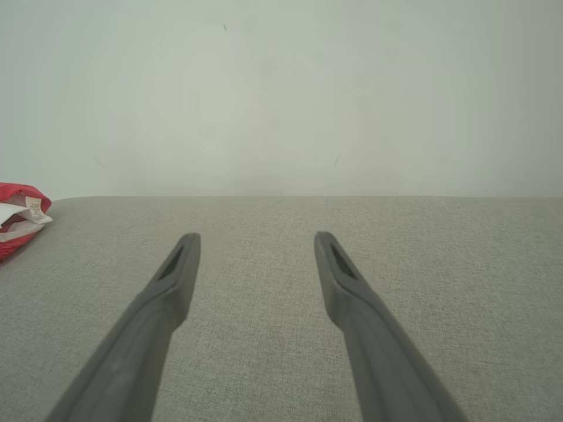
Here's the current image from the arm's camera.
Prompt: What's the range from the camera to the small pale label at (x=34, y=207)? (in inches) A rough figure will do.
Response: 15 inches.

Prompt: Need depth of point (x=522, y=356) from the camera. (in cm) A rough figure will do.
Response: 18 centimetres.

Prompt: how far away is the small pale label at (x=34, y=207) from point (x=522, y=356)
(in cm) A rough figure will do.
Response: 54 centimetres.

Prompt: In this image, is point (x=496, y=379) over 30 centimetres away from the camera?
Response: Nope.

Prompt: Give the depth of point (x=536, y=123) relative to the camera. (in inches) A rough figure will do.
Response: 17 inches.

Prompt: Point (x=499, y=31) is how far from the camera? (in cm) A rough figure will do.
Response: 39 centimetres.

